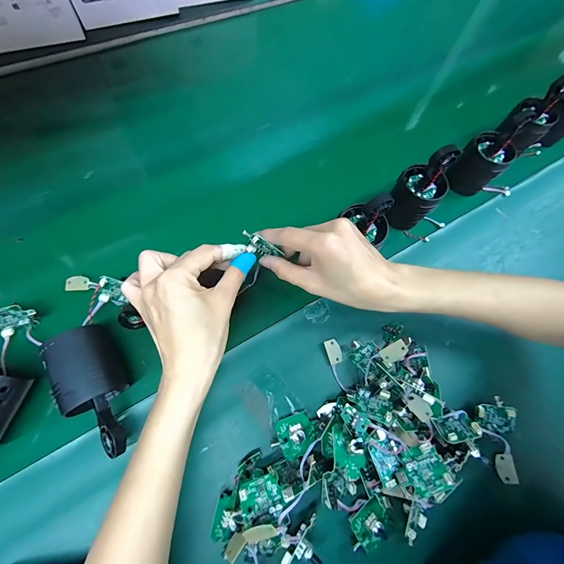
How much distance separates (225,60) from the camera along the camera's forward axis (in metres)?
0.656

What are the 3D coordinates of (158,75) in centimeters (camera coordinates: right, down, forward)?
(-24.5, -40.9, 57.4)

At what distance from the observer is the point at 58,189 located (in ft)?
2.121

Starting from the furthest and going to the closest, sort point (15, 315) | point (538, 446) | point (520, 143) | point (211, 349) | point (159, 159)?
point (159, 159) → point (520, 143) → point (538, 446) → point (15, 315) → point (211, 349)

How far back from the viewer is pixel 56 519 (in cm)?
32.0

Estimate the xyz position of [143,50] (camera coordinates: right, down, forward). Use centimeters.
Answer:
(-24.7, -41.3, 51.4)

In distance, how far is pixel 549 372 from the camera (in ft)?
1.165

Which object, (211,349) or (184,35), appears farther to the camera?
(184,35)

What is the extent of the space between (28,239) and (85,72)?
0.384 metres

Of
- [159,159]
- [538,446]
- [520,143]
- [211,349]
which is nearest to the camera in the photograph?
[211,349]

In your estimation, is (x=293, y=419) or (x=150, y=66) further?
(x=150, y=66)

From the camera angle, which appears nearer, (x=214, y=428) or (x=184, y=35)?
(x=214, y=428)

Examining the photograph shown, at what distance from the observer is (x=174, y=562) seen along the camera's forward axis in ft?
0.869

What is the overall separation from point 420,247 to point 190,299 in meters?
0.304

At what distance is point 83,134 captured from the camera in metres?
0.600

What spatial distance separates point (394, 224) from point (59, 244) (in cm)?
75.9

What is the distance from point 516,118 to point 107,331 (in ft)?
1.675

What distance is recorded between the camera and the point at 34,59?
0.438 meters

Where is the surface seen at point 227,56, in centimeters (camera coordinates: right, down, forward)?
(-12.2, -49.8, 63.9)

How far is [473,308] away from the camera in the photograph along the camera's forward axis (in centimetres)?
26.3

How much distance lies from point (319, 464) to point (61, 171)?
0.747 meters

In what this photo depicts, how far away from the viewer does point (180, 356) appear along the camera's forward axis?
0.698 feet

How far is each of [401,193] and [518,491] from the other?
1.143 ft
